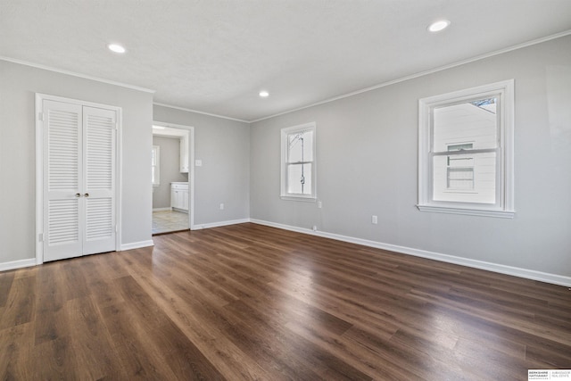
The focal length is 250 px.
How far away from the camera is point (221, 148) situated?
5914mm

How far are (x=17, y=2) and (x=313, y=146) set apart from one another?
4131 millimetres

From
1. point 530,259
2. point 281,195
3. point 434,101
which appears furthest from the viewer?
point 281,195

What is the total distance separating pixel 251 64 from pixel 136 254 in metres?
3.19

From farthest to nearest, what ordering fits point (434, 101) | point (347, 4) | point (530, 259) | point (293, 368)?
point (434, 101)
point (530, 259)
point (347, 4)
point (293, 368)

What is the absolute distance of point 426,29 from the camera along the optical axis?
2.49 metres

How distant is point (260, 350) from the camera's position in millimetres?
1615

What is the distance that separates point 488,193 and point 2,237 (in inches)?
237

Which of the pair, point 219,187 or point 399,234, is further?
point 219,187

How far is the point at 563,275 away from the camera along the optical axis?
258 cm

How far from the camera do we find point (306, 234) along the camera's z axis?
5.09 metres

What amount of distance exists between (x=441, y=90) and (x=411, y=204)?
5.29 feet

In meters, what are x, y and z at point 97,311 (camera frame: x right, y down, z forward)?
(-1.59, 1.03, 2.08)

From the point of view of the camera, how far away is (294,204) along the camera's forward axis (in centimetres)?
543

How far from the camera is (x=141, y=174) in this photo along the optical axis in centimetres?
407

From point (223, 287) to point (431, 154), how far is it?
3234mm

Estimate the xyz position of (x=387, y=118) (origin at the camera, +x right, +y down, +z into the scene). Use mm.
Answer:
(1604, -1135, 3869)

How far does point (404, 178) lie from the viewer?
3709mm

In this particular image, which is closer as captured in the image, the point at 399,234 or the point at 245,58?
the point at 245,58

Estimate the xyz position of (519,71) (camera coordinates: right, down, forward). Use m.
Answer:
(2.65, -1.34, 2.79)

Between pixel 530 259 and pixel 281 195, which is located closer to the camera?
pixel 530 259

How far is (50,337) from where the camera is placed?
68.4 inches

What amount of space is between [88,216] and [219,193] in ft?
8.74
